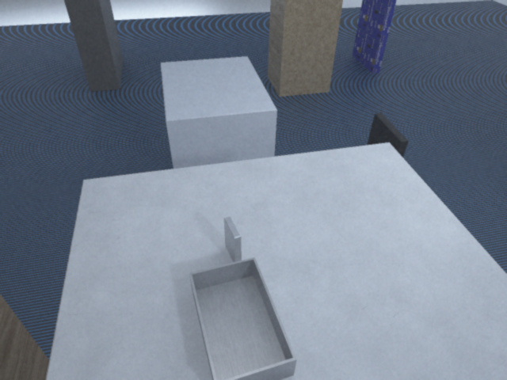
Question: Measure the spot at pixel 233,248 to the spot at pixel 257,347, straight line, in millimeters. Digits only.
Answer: 139

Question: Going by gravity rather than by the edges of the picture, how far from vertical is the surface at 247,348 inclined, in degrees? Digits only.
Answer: 90

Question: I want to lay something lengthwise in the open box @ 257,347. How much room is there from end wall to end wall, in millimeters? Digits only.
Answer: 144

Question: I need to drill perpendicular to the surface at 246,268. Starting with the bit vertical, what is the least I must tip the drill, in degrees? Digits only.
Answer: 90

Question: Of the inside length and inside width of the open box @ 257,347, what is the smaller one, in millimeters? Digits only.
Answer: 86

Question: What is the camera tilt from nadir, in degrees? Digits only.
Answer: 49

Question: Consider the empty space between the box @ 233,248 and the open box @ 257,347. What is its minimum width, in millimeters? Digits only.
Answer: 23

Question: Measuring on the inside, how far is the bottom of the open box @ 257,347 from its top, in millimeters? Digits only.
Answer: 37

